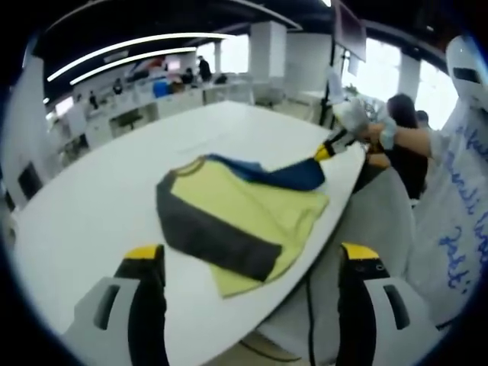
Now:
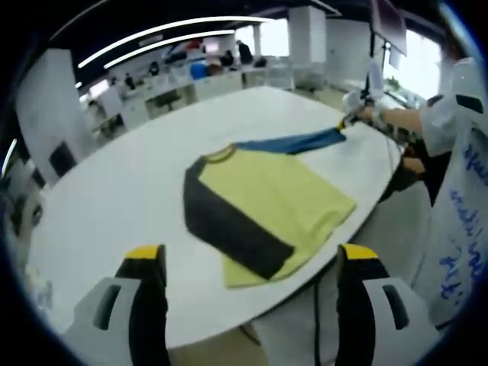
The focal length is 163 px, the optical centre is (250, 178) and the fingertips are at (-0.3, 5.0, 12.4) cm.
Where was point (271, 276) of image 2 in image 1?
[265, 277]
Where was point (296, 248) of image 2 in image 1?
[283, 246]
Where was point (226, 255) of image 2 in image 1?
[213, 264]
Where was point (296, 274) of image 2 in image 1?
[290, 272]
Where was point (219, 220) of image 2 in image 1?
[199, 230]
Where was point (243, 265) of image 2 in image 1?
[234, 271]
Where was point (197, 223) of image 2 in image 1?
[176, 235]
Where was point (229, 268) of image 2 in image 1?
[220, 277]
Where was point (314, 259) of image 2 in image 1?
[303, 255]
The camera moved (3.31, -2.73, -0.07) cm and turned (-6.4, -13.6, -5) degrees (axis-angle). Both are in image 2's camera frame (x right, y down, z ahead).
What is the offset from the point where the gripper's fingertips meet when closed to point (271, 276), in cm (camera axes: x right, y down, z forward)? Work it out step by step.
Match in image 1: (265, 277)
Lens distortion: too large to triangulate
Depth: about 26.0 cm
Right of the camera: about 3.8 cm
Down from the camera: about 18.0 cm
From the fingertips = (right, down, depth) - fingertips = (3.8, 18.0, 26.0) - (-0.3, 5.0, 12.4) = (4.1, 13.0, 13.6) cm
Between the fingers? no
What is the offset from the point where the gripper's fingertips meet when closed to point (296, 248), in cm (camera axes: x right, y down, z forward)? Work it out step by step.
Match in image 1: (283, 246)
Lens distortion: too large to triangulate
Depth: about 30.0 cm
Right of the camera: about 9.4 cm
Down from the camera: about 14.1 cm
From the fingertips = (right, down, depth) - fingertips = (9.4, 14.1, 30.0) - (-0.3, 5.0, 12.4) = (9.7, 9.1, 17.6) cm
Between the fingers? no
